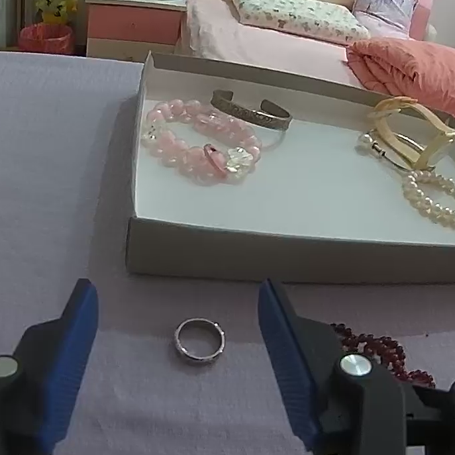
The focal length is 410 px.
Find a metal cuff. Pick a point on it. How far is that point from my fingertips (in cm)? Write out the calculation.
Where the fingertips would meet: at (178, 296), depth ≈ 13.1 cm
Metal cuff: at (271, 117), depth ≈ 29.3 cm
Forward = object depth − fingertip depth = 29.3 − 13.1 = 16.2 cm
Right of the fingertips ≈ 6.8 cm
Down from the fingertips ≈ -8.8 cm
Total distance = √(forward² + right² + down²) = √(16.2² + 6.8² + (-8.8)²) = 19.6 cm
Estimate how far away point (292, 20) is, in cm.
165.2
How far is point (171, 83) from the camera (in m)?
0.33
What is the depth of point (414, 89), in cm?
107.0
